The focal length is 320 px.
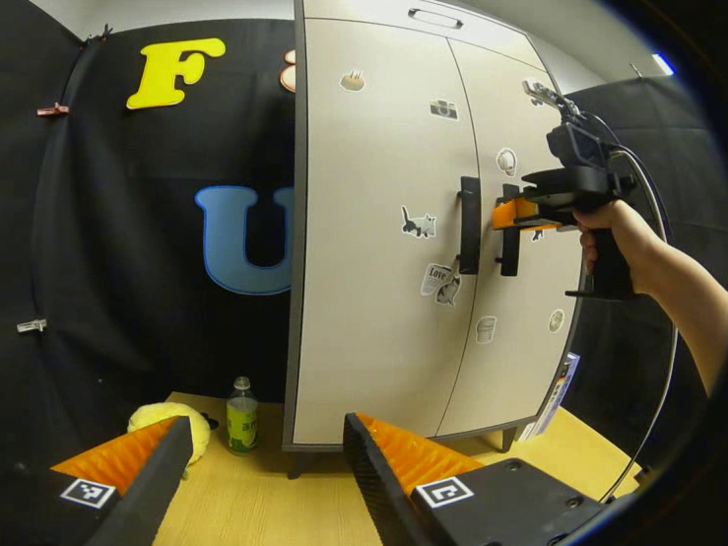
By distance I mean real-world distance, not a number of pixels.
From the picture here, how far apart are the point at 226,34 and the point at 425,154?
2.749 ft

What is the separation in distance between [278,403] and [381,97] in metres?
0.86

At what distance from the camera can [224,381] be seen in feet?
2.53

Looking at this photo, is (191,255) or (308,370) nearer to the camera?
(308,370)

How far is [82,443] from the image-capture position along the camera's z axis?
560 millimetres

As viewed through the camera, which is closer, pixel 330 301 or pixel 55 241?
pixel 330 301

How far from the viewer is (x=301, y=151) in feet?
1.26

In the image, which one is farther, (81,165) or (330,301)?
(81,165)

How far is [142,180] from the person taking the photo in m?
0.64

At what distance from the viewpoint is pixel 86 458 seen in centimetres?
6.2

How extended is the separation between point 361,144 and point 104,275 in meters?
0.76

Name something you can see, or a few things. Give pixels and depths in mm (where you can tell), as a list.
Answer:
- small green-labelled bottle (241, 418): 540 mm
- pale double-door shoe cabinet (374, 307): 435 mm
- wooden table (266, 543)
- cable (671, 375)

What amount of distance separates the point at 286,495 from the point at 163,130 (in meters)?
1.04

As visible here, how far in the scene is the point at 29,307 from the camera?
0.46 m

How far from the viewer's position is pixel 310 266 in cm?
40.7

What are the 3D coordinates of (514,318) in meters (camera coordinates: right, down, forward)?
(0.261, 0.083, 0.486)

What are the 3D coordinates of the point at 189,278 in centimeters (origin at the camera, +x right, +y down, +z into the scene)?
(-44.0, 1.7, 71.2)

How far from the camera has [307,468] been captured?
1.796ft
